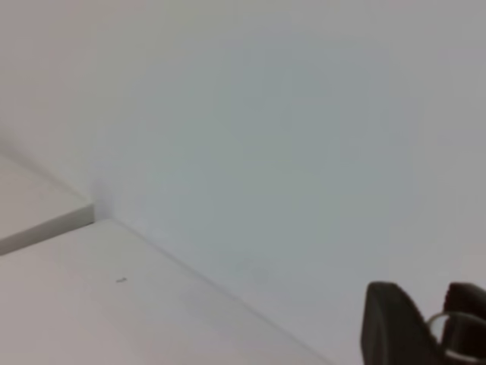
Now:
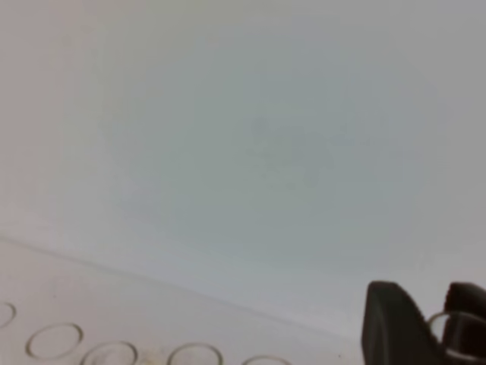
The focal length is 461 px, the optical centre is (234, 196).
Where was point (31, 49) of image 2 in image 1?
[199, 126]
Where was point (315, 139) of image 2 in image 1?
[423, 261]
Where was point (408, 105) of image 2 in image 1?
out of view
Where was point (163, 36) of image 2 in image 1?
[303, 143]
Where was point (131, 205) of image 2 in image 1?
[258, 263]
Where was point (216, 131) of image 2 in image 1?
[335, 228]
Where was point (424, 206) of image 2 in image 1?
out of view
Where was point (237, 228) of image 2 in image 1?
[342, 309]
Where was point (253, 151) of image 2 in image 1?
[365, 253]
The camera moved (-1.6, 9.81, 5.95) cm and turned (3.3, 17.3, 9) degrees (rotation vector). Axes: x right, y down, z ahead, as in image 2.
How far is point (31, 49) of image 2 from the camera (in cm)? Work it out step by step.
Same point in image 1: (199, 126)
Lens distortion: small
Corrected for the turn = (199, 126) rotated by (-3.3, -17.3, -9) degrees = (43, 167)
Shift in y = 167 - 49 = 118 px
Pixels from centre = 167 - 196 = -29 px
Depth = (focal length * move down - pixels from centre * move ahead) / shift = (461 * 9.81 - (-29) * 5.95) / 118 = (4522.41 - (-172.55)) / 118 = 4694.96 / 118 = 39.8 cm
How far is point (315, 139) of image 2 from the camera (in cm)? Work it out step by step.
Same point in image 1: (423, 261)
Lens distortion: small
Corrected for the turn = (423, 261) rotated by (-3.3, -17.3, -9) degrees = (285, 265)
Shift in y = 265 - 139 = 126 px
Pixels from centre = 265 - 196 = 69 px
Depth = (focal length * move down - pixels from centre * move ahead) / shift = (461 * 9.81 - 69 * 5.95) / 126 = (4522.41 - 410.55) / 126 = 4111.86 / 126 = 32.6 cm
